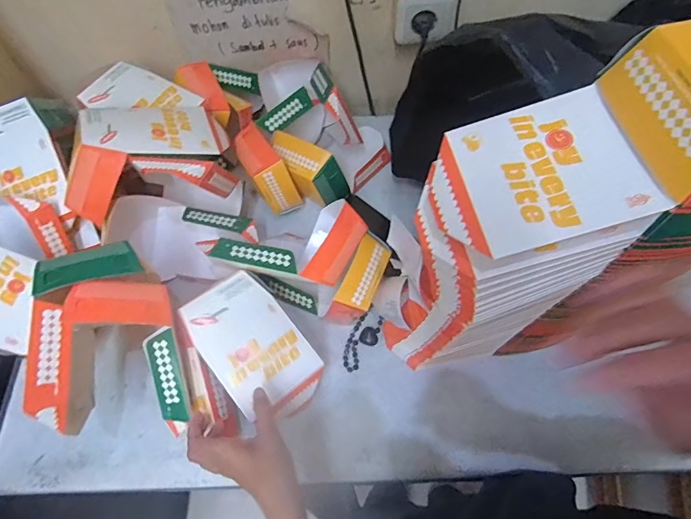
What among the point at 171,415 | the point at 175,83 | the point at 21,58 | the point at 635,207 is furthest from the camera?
the point at 21,58

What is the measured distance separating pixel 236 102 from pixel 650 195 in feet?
1.966

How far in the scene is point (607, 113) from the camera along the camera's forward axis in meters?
0.298

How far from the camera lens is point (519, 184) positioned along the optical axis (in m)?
0.293

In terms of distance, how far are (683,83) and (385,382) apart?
0.454 meters

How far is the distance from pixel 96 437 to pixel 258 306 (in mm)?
278

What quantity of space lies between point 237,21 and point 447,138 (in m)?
0.523

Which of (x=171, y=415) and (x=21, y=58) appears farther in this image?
(x=21, y=58)

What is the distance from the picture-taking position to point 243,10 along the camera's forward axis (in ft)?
2.196

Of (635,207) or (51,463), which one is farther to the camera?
(51,463)

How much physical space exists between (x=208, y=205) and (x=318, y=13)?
1.122ft

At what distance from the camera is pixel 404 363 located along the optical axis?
0.597 m

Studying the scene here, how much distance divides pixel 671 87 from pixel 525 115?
85mm

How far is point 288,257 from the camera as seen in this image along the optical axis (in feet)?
1.762

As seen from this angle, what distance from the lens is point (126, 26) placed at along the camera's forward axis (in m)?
0.675

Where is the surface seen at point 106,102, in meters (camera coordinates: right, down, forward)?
(-0.342, -0.224, 0.619)

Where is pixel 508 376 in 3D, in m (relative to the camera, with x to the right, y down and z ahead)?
(0.210, 0.151, 0.559)

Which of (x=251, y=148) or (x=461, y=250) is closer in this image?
(x=461, y=250)

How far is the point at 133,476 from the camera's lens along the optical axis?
0.544m

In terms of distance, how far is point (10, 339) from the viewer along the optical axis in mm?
497

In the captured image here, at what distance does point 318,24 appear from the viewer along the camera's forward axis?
68.4cm

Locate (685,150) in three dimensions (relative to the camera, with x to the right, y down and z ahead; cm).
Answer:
(19.7, -6.3, 25.1)

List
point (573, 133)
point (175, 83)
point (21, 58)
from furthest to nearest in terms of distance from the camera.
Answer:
point (21, 58)
point (175, 83)
point (573, 133)
